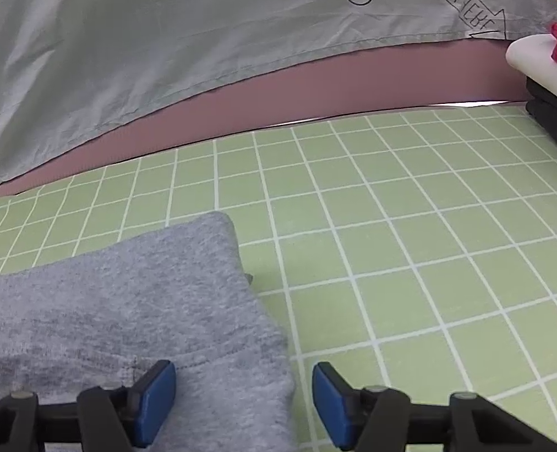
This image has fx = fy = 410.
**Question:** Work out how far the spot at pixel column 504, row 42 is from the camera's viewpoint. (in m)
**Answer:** 0.400m

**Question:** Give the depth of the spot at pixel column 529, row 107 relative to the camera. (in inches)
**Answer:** 15.2in

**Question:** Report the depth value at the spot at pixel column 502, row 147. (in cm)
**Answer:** 33.9cm

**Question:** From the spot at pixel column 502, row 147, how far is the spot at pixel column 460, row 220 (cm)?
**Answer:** 13.3cm

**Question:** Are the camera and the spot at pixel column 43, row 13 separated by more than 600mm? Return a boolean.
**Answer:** False

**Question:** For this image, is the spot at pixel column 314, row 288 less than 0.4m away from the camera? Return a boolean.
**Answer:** True

